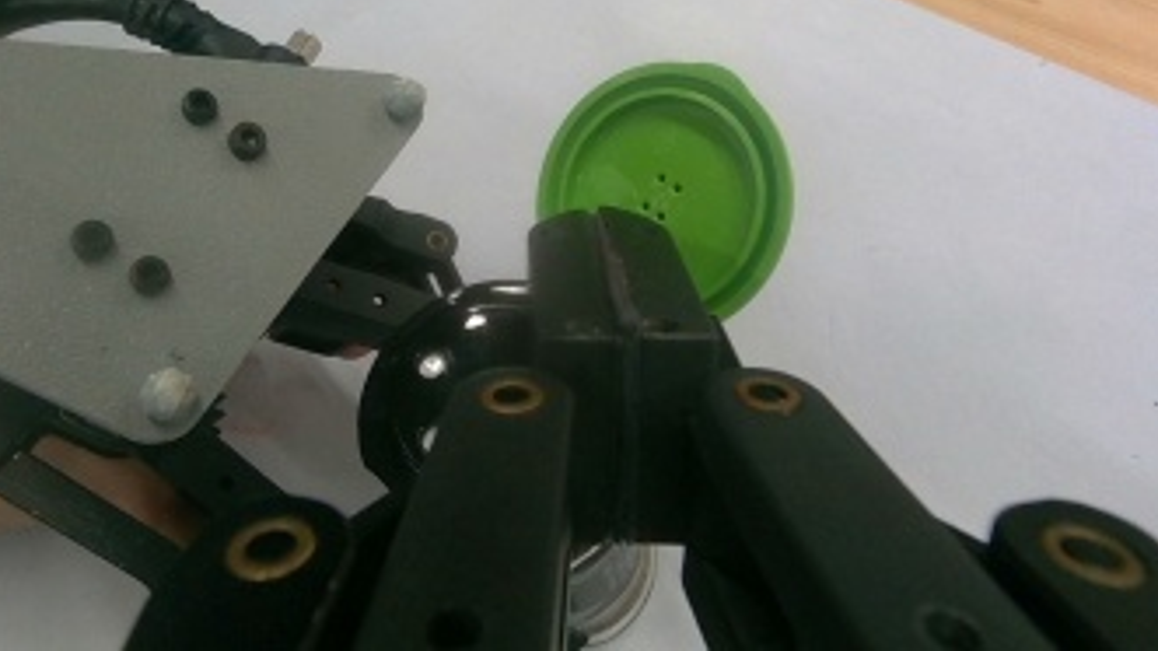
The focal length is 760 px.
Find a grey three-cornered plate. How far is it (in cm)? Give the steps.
Pixel: (47, 194)
Endpoints: (73, 411), (106, 49)
Apparent size = sqrt((106 - 73)^2 + (411 - 49)^2) = 364 px
Physical size ≈ 4.2 cm
Distance from the camera = focal length * physical size / apparent size = 760 * 4.2 / 364 = 8.8 cm
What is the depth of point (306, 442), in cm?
22.3
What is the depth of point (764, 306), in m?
0.225
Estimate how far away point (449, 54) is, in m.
0.314
